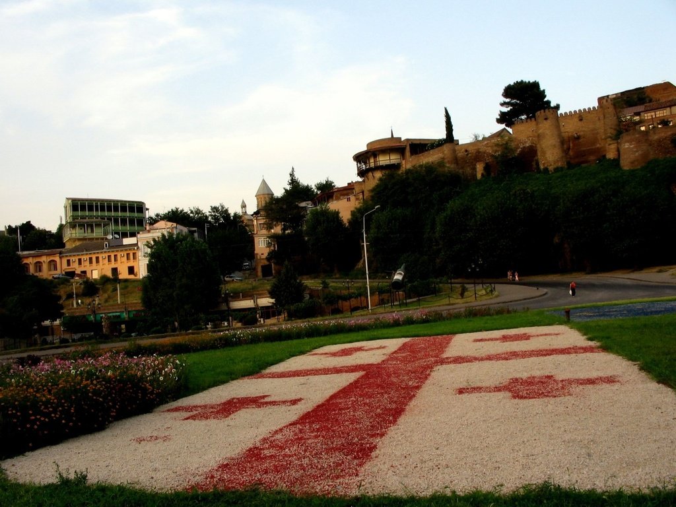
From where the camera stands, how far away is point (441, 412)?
409 inches

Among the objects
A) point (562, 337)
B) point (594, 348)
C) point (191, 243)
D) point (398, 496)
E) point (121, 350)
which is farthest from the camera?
point (191, 243)

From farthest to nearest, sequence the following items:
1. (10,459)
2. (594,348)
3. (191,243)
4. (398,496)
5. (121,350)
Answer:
1. (191,243)
2. (121,350)
3. (594,348)
4. (10,459)
5. (398,496)

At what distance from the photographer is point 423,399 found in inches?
460

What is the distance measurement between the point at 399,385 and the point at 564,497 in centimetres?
720

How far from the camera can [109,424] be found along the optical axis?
13.0m

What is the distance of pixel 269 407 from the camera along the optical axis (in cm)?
1280

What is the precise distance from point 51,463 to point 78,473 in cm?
132

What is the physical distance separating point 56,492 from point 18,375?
795 cm

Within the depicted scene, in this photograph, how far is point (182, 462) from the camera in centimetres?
909

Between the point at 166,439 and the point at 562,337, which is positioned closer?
the point at 166,439

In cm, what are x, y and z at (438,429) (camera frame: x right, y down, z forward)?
(140, 244, 930)

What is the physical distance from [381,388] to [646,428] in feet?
19.5

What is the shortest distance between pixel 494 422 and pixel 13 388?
29.1 feet

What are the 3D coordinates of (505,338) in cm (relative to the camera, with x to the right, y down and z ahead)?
(491, 249, 1970)

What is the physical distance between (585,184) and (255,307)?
109 feet

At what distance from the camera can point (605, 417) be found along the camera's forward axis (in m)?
8.94

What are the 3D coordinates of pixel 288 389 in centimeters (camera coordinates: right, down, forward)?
(-111, 302, 1494)

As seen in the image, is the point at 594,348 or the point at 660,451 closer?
the point at 660,451

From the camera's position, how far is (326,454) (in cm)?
864

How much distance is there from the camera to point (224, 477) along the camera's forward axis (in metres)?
8.09

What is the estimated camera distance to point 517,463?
7391 millimetres
